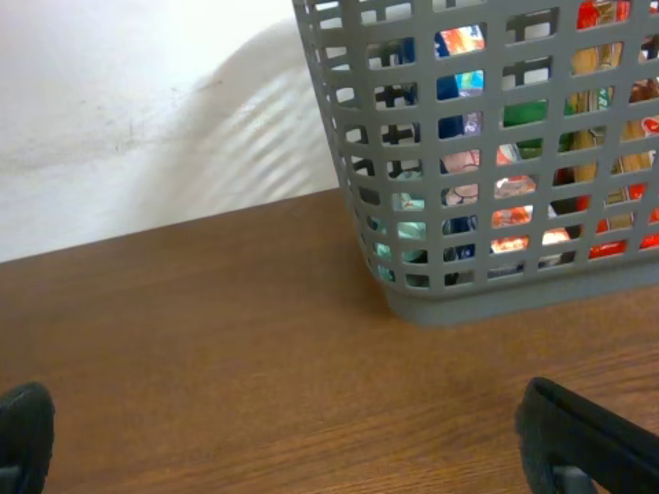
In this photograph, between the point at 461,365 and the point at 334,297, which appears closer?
the point at 461,365

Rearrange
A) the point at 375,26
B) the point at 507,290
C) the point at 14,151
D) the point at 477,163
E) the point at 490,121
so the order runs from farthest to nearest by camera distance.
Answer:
the point at 14,151 > the point at 507,290 > the point at 477,163 > the point at 490,121 > the point at 375,26

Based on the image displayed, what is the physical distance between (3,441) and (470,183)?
0.858ft

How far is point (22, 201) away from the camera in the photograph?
0.57 m

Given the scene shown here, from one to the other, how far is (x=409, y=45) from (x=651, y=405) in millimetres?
255

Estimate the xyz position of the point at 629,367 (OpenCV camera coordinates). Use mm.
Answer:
(197, 79, 304)

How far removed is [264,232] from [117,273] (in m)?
0.18

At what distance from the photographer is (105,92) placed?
0.52m

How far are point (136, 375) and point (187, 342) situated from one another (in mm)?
50

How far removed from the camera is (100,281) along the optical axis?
20.01 inches

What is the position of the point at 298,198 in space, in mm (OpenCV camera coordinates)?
(-45, -68, 627)

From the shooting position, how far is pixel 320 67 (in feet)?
0.89

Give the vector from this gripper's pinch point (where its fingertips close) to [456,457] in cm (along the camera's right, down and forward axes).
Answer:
(8.1, 9.0, 17.0)

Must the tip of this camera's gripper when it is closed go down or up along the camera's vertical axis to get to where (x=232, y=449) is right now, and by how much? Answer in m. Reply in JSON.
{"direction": "down", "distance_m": 0.100}

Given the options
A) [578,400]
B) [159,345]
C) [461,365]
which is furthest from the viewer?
[159,345]

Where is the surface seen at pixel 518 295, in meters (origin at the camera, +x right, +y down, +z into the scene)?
(0.145, 0.038, 0.352)

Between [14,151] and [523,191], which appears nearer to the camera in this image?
[523,191]

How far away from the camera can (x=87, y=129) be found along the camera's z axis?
0.54 meters

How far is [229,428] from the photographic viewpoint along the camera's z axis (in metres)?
0.30

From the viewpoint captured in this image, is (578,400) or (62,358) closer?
(578,400)

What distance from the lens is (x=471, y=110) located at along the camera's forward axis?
252mm

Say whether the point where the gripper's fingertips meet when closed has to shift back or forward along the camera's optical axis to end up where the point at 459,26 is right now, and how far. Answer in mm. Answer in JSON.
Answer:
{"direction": "forward", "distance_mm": 133}

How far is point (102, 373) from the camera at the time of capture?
371 mm

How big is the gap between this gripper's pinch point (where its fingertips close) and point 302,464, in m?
0.21

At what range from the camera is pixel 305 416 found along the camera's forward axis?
0.31 metres

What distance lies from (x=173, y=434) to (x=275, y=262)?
0.22m

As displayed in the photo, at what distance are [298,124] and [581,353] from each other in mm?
414
